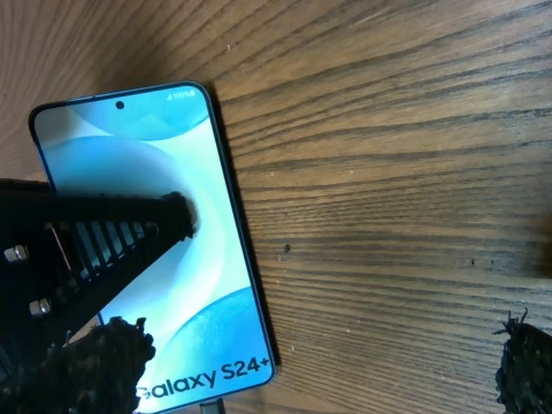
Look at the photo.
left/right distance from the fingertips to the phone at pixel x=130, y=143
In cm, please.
8.9 cm to the left.
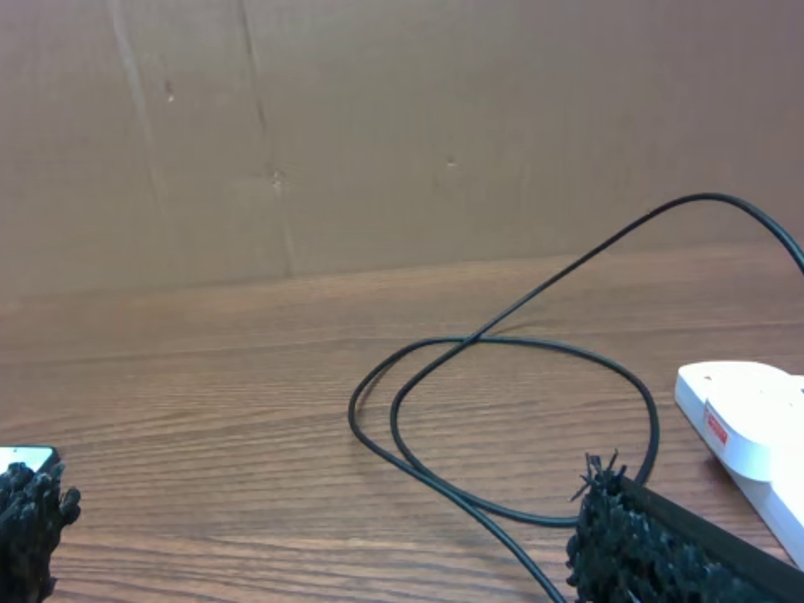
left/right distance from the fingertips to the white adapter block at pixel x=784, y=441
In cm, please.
21.9 cm to the right.
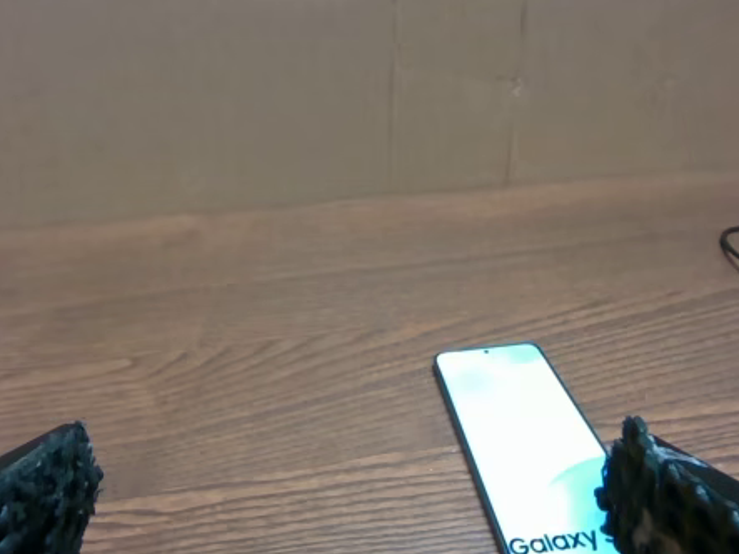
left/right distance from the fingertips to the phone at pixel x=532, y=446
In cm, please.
9.6 cm to the right.
